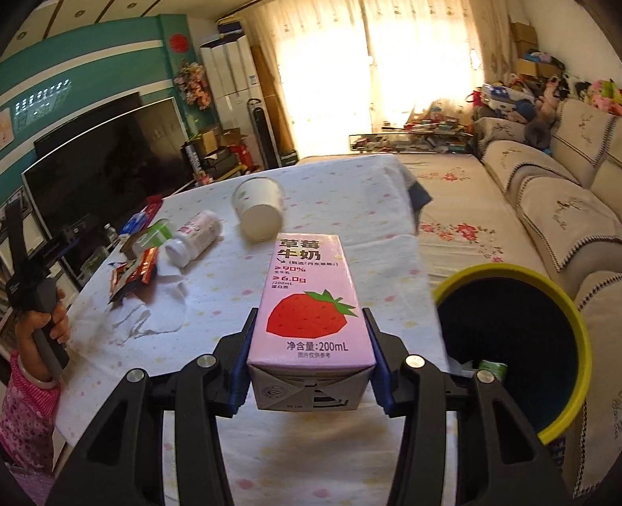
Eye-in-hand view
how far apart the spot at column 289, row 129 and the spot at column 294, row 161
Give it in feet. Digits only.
1.4

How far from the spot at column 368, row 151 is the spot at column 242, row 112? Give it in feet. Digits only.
4.6

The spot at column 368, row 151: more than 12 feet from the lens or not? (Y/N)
N

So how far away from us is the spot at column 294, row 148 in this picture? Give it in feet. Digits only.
9.3

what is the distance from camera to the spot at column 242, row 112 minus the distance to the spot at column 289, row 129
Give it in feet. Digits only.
-1.5

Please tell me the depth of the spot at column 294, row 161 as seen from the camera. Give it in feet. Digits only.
8.9

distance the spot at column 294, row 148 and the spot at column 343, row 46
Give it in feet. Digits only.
4.6

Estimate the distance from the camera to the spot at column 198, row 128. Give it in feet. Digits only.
7.2

